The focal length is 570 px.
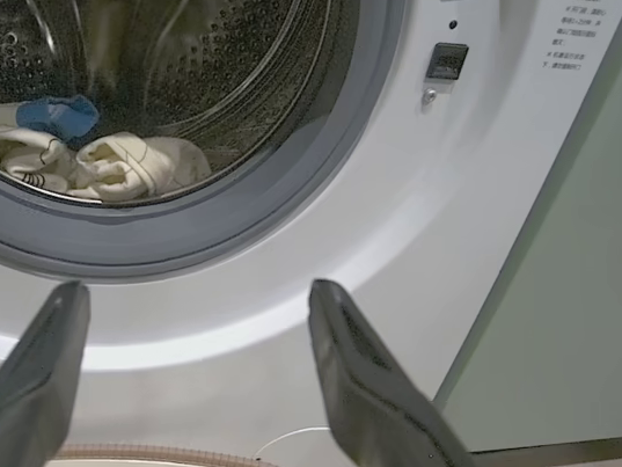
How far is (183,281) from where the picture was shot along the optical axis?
16.49 inches

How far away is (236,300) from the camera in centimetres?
44.2

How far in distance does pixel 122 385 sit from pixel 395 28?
1.083ft

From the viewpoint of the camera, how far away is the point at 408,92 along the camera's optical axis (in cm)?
37.5

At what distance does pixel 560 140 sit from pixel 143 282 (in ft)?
1.004

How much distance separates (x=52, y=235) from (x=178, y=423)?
206 mm

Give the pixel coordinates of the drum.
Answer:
(108,41)

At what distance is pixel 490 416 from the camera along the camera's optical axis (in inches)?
23.98

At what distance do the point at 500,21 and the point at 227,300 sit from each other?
0.266 meters

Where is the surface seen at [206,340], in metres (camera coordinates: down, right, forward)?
(0.087, -0.084, 0.450)

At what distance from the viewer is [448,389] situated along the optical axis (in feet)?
1.853

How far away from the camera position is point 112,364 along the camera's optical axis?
0.429 metres

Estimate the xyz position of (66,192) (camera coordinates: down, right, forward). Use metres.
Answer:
(-0.031, -0.195, 0.425)

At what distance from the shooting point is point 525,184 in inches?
16.86

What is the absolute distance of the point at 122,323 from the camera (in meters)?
0.425

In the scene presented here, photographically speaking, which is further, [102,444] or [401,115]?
[102,444]

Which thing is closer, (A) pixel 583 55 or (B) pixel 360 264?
(A) pixel 583 55
